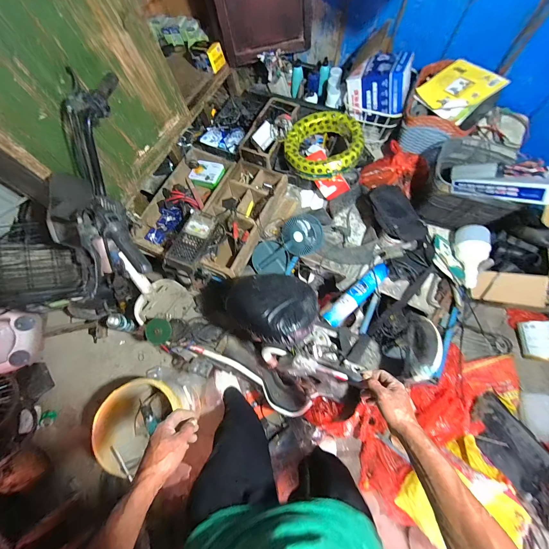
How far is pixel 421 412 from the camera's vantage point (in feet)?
3.780

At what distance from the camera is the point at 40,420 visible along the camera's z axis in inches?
48.89

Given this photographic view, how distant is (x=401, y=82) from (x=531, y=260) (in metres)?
0.910

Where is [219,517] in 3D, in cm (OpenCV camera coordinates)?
(-11.0, 48.7, 51.7)

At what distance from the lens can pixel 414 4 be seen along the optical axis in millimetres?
1010

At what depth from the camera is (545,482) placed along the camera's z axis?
1.148 m

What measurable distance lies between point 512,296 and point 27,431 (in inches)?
90.42

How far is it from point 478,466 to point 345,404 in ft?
1.889

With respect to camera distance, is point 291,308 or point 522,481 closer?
point 291,308

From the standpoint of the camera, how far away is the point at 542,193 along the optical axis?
79.0cm

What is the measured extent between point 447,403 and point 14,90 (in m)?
1.826

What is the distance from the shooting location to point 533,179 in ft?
2.932

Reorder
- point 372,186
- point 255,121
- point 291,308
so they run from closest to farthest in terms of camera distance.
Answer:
point 291,308 → point 372,186 → point 255,121

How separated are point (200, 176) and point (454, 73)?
1120mm

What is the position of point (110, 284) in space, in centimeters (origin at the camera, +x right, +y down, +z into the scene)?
(-68.1, 4.3, 107.4)

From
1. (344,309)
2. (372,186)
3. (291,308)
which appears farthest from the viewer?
(372,186)

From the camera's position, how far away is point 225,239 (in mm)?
1137

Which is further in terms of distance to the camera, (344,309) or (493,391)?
(493,391)

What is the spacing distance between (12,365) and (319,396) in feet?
4.834

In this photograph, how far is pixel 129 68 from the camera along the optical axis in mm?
872

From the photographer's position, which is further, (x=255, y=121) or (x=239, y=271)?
(x=255, y=121)

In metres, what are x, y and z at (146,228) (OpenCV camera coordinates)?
(-0.573, -0.208, 1.156)

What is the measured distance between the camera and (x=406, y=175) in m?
1.126
